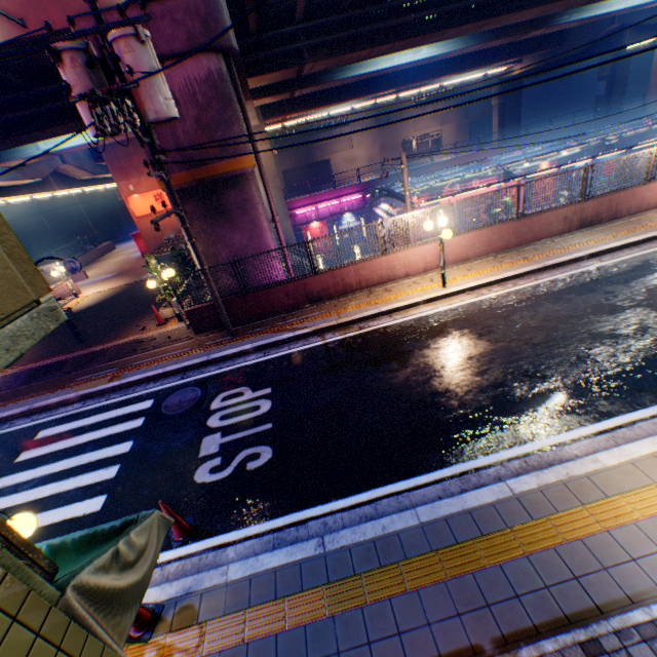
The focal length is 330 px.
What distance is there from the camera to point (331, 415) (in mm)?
7086

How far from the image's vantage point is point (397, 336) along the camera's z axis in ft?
30.2

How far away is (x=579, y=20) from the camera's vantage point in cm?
1888

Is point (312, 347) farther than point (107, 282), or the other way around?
point (107, 282)

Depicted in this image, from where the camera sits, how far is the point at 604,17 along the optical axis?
66.1ft

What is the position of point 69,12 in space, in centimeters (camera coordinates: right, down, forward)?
(-737, -898, 934)

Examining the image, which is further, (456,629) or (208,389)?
(208,389)

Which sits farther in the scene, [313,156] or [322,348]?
[313,156]

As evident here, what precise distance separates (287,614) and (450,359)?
19.0 ft

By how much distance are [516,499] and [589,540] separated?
0.82 metres

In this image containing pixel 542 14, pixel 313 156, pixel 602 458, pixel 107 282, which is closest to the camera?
pixel 602 458

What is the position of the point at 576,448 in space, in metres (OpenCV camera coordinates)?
(3.92, 1.89, 5.20)

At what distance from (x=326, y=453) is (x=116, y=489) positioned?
435cm

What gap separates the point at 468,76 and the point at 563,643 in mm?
43618

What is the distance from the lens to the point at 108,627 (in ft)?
5.71

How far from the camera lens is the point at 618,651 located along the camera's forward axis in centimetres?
316

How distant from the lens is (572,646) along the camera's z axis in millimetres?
3252

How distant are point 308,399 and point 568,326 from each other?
646 centimetres

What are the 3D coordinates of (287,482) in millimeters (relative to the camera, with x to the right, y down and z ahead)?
(-722, 2750, 5848)

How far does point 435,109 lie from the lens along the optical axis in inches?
1916

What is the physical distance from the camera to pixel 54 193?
24844 mm

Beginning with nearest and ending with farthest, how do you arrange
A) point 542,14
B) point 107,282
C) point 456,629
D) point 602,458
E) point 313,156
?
1. point 456,629
2. point 602,458
3. point 542,14
4. point 107,282
5. point 313,156

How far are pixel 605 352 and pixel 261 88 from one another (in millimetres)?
19953
